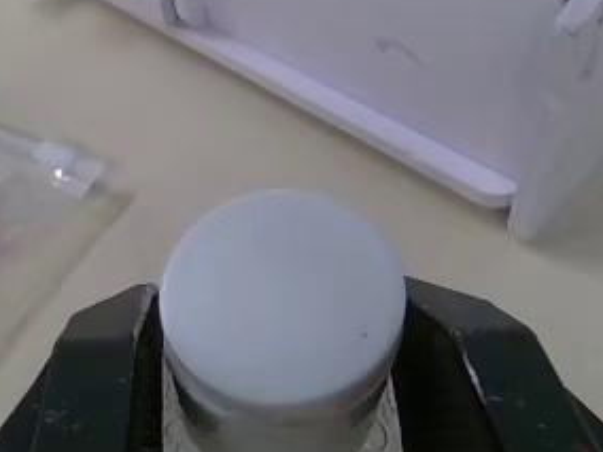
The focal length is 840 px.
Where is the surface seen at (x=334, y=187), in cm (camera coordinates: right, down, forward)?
(0.8, -1.0, 22.4)

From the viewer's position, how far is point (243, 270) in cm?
8.5

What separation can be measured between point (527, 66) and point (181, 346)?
11.7cm

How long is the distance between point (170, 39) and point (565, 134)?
13.4 centimetres

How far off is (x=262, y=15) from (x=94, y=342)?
16.4 cm

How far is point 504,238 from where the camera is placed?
0.690ft

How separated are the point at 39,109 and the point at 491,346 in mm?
203

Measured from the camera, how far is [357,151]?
0.23 metres

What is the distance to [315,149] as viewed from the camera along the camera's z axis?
0.23 m

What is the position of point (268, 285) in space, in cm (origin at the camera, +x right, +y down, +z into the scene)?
(-0.3, 0.6, 8.3)

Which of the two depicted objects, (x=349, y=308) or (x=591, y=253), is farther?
(x=591, y=253)

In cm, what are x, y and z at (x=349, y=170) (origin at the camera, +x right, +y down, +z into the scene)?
(1.2, -1.5, 22.8)

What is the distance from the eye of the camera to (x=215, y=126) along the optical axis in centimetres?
24.2

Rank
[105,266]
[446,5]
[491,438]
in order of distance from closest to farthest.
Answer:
1. [491,438]
2. [446,5]
3. [105,266]

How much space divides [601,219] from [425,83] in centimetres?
5.5

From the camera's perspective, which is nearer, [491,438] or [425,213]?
[491,438]

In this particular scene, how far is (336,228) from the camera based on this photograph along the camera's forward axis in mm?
89

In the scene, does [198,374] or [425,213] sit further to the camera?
[425,213]

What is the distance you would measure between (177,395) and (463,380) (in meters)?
0.03

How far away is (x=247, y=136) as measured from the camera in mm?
238

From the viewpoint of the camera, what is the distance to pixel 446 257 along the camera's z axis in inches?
8.20

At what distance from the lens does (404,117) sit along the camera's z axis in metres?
0.21

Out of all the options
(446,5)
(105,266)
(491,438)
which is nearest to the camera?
(491,438)
